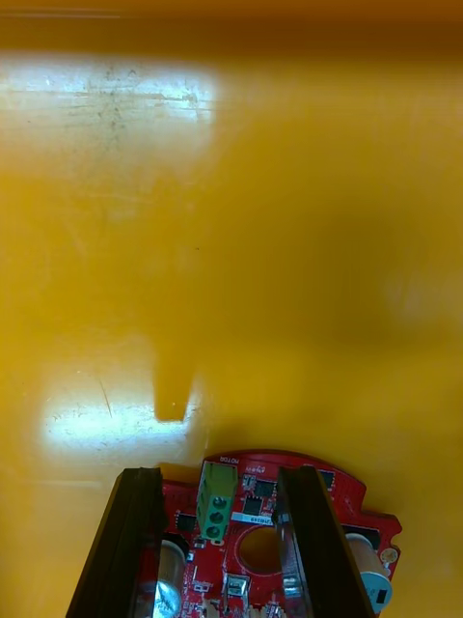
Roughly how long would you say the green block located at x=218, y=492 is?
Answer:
~2.3 centimeters.
